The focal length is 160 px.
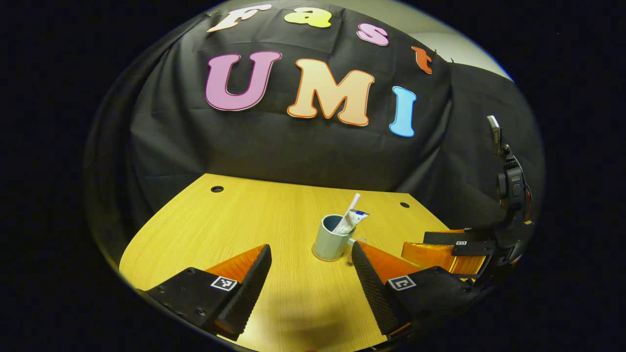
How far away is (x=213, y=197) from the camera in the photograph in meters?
0.490

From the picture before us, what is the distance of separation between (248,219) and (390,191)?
742 mm

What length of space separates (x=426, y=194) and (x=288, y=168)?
2.888 ft

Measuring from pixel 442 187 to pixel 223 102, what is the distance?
49.40 inches

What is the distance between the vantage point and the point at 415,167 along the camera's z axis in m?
0.768

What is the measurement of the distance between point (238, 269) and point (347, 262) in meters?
0.328

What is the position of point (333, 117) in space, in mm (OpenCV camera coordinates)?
(83, -285, 584)

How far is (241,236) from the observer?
359 mm

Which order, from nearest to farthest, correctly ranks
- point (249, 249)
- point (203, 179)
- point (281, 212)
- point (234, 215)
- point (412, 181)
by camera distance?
point (249, 249)
point (234, 215)
point (281, 212)
point (203, 179)
point (412, 181)

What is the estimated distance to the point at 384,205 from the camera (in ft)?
2.147

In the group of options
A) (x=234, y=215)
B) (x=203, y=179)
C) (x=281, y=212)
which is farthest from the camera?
(x=203, y=179)

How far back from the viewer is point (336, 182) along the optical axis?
29.03 inches

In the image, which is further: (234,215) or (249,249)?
(234,215)

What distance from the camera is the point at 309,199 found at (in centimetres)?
61.6

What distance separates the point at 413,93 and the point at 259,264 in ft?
3.060

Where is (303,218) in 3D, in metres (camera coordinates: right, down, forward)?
(-0.030, 0.145, 0.493)

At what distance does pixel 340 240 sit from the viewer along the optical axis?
301 mm

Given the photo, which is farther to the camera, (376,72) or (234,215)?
(376,72)

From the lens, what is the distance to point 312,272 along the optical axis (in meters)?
0.296

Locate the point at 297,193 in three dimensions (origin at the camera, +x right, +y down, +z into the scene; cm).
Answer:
(-6.7, 6.5, 64.7)

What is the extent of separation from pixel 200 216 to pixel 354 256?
0.459 m

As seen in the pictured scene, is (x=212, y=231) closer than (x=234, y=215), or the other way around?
(x=212, y=231)

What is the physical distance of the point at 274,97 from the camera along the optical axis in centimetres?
50.2
